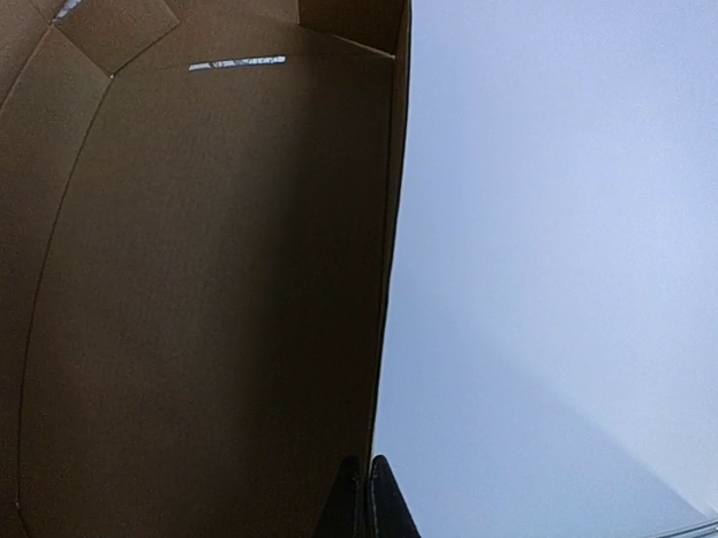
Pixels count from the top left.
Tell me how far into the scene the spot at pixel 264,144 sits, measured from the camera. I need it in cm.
17.6cm
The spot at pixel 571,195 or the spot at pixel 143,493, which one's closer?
The spot at pixel 143,493
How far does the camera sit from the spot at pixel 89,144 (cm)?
18.1cm
